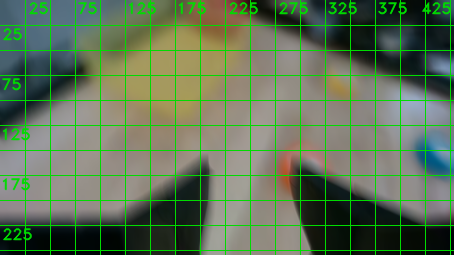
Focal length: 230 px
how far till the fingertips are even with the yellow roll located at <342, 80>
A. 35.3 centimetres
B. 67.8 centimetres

A

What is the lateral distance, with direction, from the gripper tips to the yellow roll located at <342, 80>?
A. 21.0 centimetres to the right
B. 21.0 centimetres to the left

A

